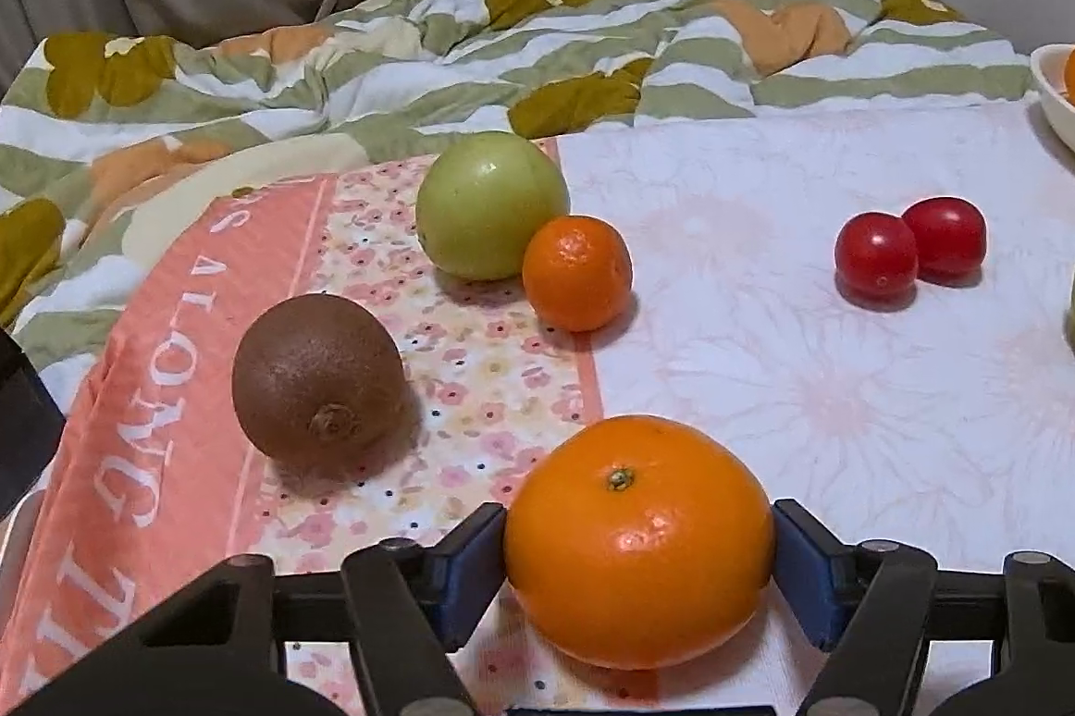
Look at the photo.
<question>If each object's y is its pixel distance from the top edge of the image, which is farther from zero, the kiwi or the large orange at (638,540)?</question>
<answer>the large orange</answer>
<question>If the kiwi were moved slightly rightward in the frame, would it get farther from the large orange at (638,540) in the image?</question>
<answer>no</answer>
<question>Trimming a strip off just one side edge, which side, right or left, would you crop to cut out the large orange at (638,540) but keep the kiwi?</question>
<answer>right</answer>
